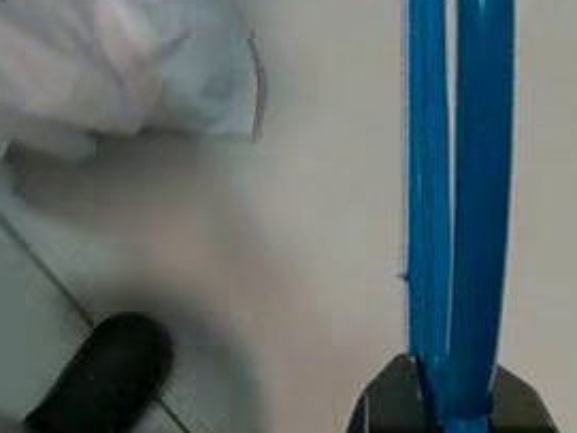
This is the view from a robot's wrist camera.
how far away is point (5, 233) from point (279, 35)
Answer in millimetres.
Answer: approx 272 mm
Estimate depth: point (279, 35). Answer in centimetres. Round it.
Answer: It's about 72 cm away.
